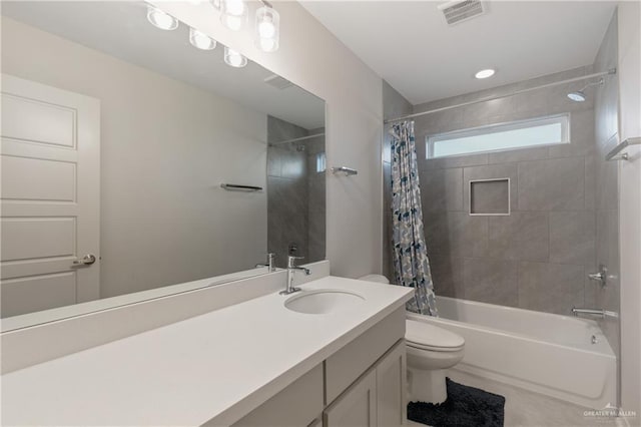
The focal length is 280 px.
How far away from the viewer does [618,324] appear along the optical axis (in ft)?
5.14

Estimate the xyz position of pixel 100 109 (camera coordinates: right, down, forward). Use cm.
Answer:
(-67, -32, 85)

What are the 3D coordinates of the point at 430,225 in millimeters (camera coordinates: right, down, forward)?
(1161, 122, 2930)

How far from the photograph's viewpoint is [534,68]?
89.4 inches

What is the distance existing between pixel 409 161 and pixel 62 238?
2.34m

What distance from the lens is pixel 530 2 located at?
5.16ft

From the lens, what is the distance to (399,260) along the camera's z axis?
2.48m

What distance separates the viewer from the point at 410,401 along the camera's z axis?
1740 mm

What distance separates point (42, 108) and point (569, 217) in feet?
10.5

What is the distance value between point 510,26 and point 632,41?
2.04ft

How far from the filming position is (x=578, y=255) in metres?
2.24

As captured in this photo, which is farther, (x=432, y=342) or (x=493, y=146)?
(x=493, y=146)

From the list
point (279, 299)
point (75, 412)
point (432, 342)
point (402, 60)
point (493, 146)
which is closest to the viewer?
point (75, 412)

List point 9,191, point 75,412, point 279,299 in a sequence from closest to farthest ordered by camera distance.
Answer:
point 75,412 < point 9,191 < point 279,299

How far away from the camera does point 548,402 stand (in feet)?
5.66

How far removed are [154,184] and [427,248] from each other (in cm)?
264

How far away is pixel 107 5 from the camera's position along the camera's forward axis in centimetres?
88

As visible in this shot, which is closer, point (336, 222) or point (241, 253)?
point (241, 253)

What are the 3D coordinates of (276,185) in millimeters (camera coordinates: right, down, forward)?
(-236, -149, 1498)

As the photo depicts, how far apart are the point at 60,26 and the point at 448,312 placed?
3.19m

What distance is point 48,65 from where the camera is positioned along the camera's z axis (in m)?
0.74

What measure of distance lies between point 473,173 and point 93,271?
2.90 metres

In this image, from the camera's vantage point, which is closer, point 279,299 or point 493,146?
point 279,299
